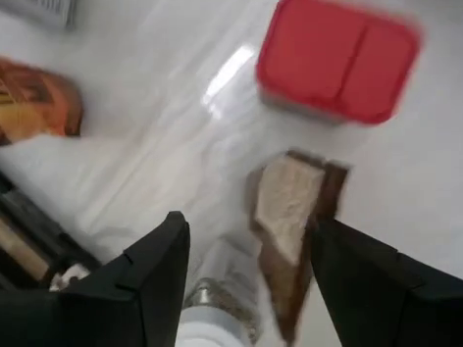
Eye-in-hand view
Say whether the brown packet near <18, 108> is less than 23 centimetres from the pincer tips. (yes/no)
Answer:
Yes
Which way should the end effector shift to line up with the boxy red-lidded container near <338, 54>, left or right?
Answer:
Right
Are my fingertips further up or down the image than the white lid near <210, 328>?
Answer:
Up
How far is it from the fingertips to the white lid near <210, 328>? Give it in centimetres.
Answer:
Roughly 4.3 centimetres
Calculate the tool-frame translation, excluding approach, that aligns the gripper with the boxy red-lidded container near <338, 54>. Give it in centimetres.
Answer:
Right 4.0 centimetres, then up 5.8 centimetres
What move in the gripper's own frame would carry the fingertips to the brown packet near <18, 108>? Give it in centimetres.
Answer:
Left 12.1 centimetres, then up 3.0 centimetres, then forward 8.0 centimetres
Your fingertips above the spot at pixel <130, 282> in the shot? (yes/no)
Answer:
Yes
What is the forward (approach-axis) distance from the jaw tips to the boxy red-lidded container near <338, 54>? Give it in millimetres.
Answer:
Roughly 44 millimetres
